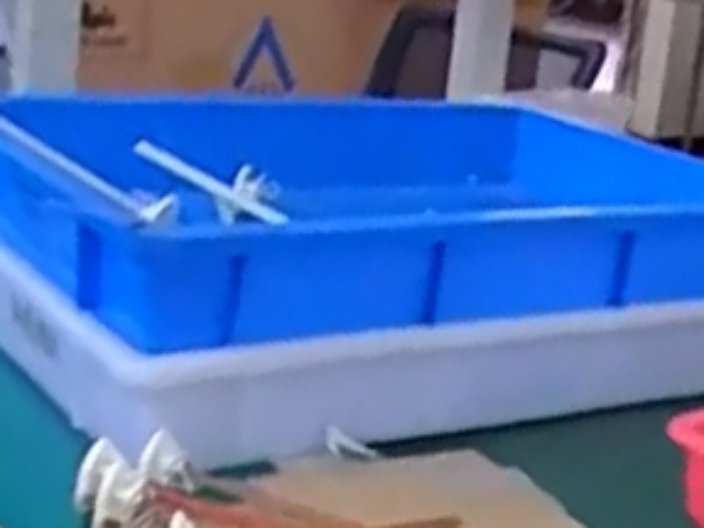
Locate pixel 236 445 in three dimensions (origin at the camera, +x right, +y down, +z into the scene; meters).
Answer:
(-0.072, 0.114, 0.916)

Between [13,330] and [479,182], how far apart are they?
50.1cm

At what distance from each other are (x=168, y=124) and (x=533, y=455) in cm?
38.9

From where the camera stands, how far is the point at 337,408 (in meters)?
0.931

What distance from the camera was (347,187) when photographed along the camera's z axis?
50.23 inches

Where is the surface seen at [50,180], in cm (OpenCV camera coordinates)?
(-20.1, -5.6, 97.2)

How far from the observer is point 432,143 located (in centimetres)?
130.5

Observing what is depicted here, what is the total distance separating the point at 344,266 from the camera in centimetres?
84.0

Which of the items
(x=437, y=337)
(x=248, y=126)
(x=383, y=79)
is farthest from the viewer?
(x=383, y=79)

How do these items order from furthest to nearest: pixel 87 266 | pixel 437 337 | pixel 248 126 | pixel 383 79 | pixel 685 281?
pixel 383 79
pixel 248 126
pixel 685 281
pixel 437 337
pixel 87 266

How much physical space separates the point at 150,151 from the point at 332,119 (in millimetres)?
185

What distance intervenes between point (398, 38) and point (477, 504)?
1.712m

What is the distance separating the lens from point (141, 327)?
85.0cm

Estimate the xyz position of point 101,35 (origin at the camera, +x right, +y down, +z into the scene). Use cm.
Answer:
(-25.4, -23.2, 147.4)

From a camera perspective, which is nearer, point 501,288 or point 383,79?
point 501,288

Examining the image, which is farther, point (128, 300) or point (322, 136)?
point (322, 136)

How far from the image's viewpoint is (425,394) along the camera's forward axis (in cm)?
95.8

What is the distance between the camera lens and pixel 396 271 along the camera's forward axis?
33.98 inches

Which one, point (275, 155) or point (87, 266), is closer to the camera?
point (87, 266)

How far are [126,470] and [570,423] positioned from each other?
398 mm

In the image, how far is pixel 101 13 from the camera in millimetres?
1435

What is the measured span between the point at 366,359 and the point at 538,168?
495mm

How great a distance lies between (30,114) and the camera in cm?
105.1
